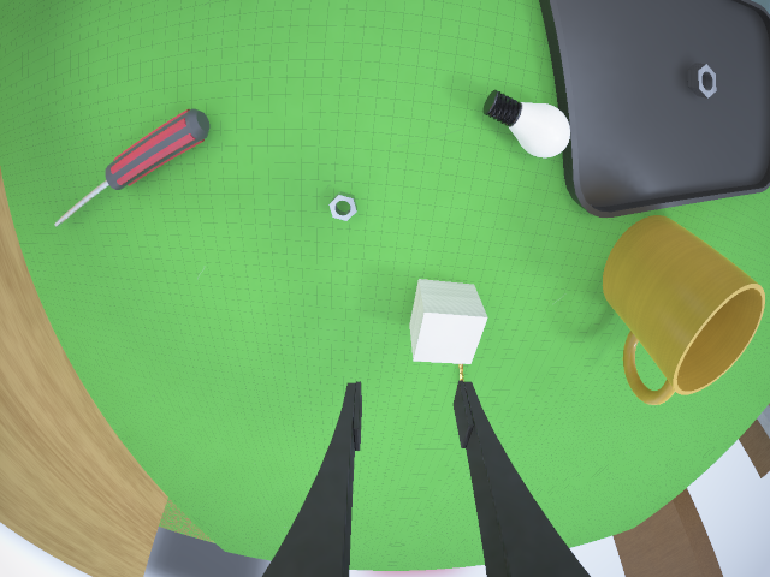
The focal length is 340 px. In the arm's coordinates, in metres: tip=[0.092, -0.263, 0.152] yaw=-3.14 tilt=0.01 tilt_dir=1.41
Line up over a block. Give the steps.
Block: pixel (446, 322)
Where the gripper would land: (397, 255)
Gap right in the image ~ 0.025 m
Gap up in the image ~ -0.022 m
Image right, in the arm's axes = (cos(yaw), sin(yaw)) = (cos(-3.14), sin(-3.14)) = (-1.000, -0.002)
Image up, in the arm's axes = (-sin(yaw), cos(yaw)) = (0.002, -1.000)
Move = gap right * image right + gap up * image up = 0.025 * (-1.000, -0.002) + (-0.022) * (0.002, -1.000) = (-0.025, 0.022) m
Goal = tip + move = (0.092, -0.263) + (-0.025, 0.022) = (0.067, -0.241) m
Length of the move = sqrt((-0.025)**2 + 0.022**2) = 0.033 m
Lined up already (within 0.02 m)? 0.033 >= 0.02, so no
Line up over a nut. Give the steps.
Nut: pixel (341, 213)
Where the gripper would land: (397, 255)
Gap right in the image ~ -0.031 m
Gap up in the image ~ 0.027 m
Image right, in the arm's axes = (cos(yaw), sin(yaw)) = (cos(-3.14), sin(-3.14)) = (-1.000, -0.002)
Image up, in the arm's axes = (-sin(yaw), cos(yaw)) = (0.002, -1.000)
Move = gap right * image right + gap up * image up = -0.031 * (-1.000, -0.002) + 0.027 * (0.002, -1.000) = (0.031, -0.027) m
Goal = tip + move = (0.092, -0.263) + (0.031, -0.027) = (0.123, -0.290) m
Length of the move = sqrt(0.031**2 + (-0.027)**2) = 0.041 m
Lined up already (within 0.02 m)? 0.041 >= 0.02, so no
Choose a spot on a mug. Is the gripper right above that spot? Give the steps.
Mug: pixel (677, 304)
Where the gripper would land: (397, 255)
Gap right in the image ~ 0.143 m
Gap up in the image ~ 0.013 m, after correcting for the viewing angle (in raw pixels, the point is below the landing spot)
Image right, in the arm's axes = (cos(yaw), sin(yaw)) = (cos(-3.14), sin(-3.14)) = (-1.000, -0.002)
Image up, in the arm's axes = (-sin(yaw), cos(yaw)) = (0.002, -1.000)
Move = gap right * image right + gap up * image up = 0.143 * (-1.000, -0.002) + 0.013 * (0.002, -1.000) = (-0.143, -0.013) m
Goal = tip + move = (0.092, -0.263) + (-0.143, -0.013) = (-0.051, -0.276) m
Length of the move = sqrt((-0.143)**2 + (-0.013)**2) = 0.144 m
Lined up (within 0.02 m)? 0.144 >= 0.02, so no
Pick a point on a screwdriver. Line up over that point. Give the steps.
Screwdriver: pixel (150, 153)
Where the gripper would land: (397, 255)
Gap right in the image ~ -0.129 m
Gap up in the image ~ 0.070 m
Image right, in the arm's axes = (cos(yaw), sin(yaw)) = (cos(-3.14), sin(-3.14)) = (-1.000, -0.002)
Image up, in the arm's axes = (-sin(yaw), cos(yaw)) = (0.002, -1.000)
Move = gap right * image right + gap up * image up = -0.129 * (-1.000, -0.002) + 0.070 * (0.002, -1.000) = (0.129, -0.070) m
Goal = tip + move = (0.092, -0.263) + (0.129, -0.070) = (0.221, -0.333) m
Length of the move = sqrt(0.129**2 + (-0.070)**2) = 0.147 m
Lined up already (within 0.02 m)? 0.147 >= 0.02, so no
